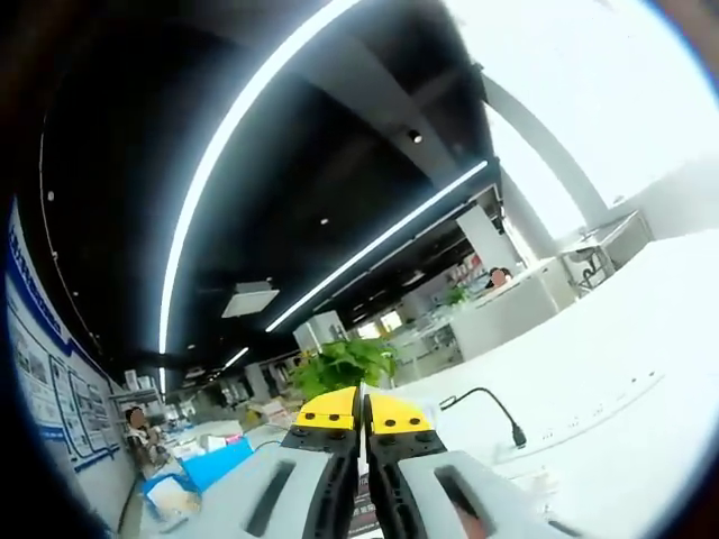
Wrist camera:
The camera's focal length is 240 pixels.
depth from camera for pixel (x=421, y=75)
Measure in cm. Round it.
approximately 169 cm

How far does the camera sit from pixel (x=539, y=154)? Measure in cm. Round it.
approximately 178 cm

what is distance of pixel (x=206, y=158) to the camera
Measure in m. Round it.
approximately 1.27 m

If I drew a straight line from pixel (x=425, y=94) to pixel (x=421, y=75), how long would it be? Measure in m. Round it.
approximately 0.26 m

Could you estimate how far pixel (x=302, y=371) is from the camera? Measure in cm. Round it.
approximately 68 cm

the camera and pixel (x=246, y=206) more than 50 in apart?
yes

